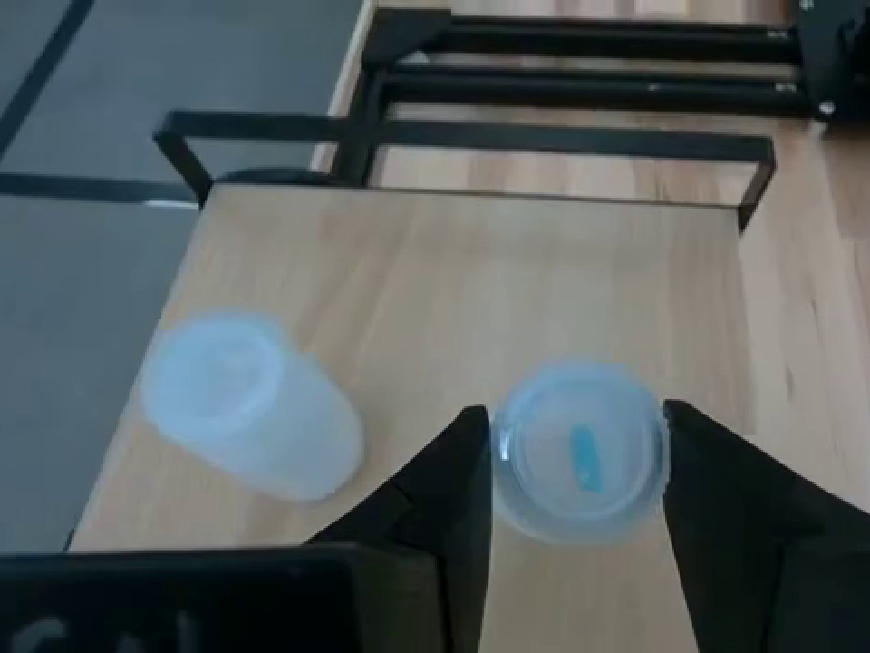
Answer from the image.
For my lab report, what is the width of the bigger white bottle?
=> 31 millimeters
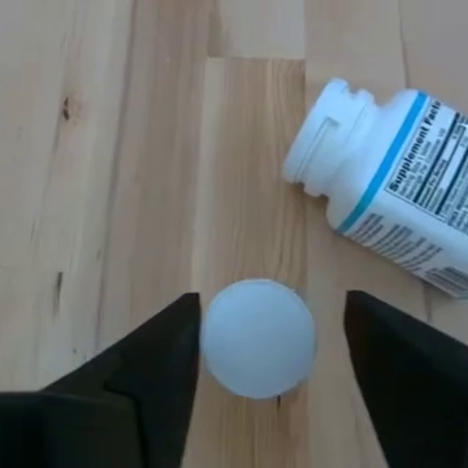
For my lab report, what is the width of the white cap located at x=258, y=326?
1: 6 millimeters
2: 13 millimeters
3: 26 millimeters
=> 3
